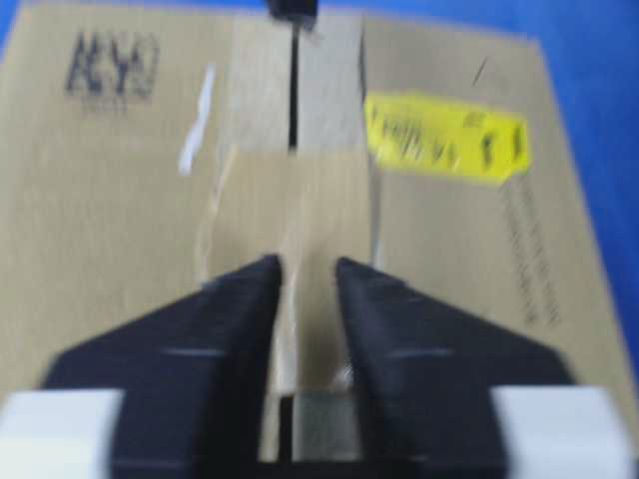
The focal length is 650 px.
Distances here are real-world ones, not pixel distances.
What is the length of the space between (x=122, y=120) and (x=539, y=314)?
0.152 meters

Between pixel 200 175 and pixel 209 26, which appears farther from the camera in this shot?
pixel 209 26

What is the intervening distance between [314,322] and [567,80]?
0.319 m

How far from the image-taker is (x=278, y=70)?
24.3 centimetres

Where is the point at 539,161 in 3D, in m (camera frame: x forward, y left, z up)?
(0.235, -0.081, 0.032)

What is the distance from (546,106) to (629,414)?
12.2 centimetres

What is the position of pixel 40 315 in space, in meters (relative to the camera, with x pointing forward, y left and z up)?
(0.182, 0.077, -0.019)

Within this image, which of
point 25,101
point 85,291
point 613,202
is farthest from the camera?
point 613,202

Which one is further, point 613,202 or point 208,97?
point 613,202

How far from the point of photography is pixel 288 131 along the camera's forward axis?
0.227 m

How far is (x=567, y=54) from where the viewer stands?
439 mm

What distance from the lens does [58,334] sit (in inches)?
7.07

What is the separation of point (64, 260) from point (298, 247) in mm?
70

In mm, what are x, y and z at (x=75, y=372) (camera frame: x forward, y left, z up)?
(77, 29, -15)

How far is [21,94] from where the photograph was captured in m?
0.226

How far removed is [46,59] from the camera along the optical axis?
236 mm

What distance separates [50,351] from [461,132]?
15.6 centimetres

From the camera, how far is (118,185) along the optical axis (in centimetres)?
20.9

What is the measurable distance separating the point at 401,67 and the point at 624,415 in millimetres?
145

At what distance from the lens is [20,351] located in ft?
0.577

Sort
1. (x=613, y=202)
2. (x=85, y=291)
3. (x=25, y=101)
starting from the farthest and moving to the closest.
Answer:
(x=613, y=202), (x=25, y=101), (x=85, y=291)

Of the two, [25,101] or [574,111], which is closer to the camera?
[25,101]

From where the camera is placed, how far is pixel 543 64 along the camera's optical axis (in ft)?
0.868
